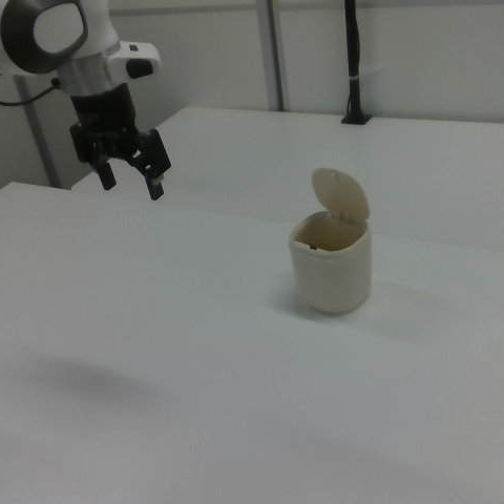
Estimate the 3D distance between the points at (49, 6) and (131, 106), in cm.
19.0
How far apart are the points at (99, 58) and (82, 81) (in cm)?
3.6
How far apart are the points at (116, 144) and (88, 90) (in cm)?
8.8
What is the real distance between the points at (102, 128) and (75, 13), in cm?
15.9
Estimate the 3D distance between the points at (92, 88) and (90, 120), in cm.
4.8
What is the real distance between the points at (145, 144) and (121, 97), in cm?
6.7
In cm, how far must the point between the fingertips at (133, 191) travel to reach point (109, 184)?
4.4
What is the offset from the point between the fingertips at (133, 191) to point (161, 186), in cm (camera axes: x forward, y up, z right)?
-3.7, 0.4, 4.6
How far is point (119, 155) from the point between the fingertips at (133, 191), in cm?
6.9
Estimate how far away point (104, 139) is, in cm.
87.3
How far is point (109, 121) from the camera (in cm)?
82.5
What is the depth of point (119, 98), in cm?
82.0
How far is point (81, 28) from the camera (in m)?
0.721
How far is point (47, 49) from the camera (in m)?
0.688
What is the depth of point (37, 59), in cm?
68.7
